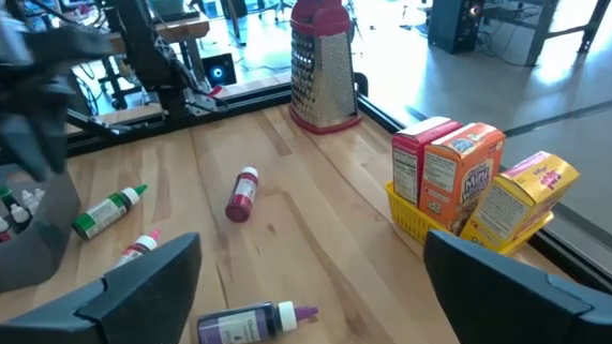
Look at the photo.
the yellow basket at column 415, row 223 forward distance from tips along the gripper's axis ... 0.280 m
tool tip to the small red-capped bottle at column 239, row 208 ... 0.379 m
